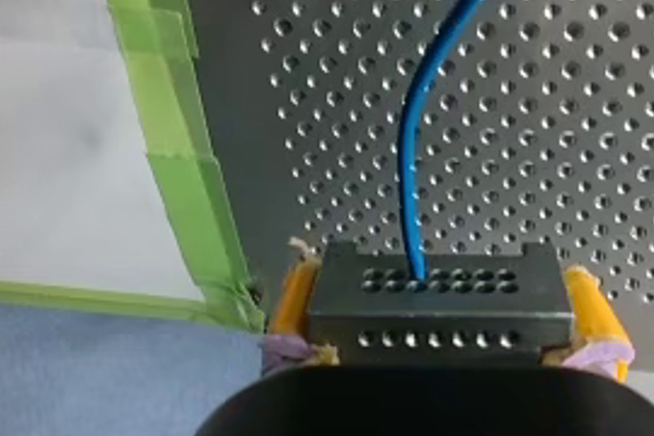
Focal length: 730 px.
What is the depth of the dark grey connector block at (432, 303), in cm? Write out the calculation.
Real size ≈ 4.4 cm
Opposite edges: (309, 302), (570, 305)
Size in the image = √((570 - 309)² + (305 - 302)²) = 261 px
Distance = focal length · real size / size in the image = 730 · 4.4 / 261 = 12.3 cm
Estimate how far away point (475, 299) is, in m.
0.123
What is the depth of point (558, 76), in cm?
34.7
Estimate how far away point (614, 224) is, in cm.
39.5
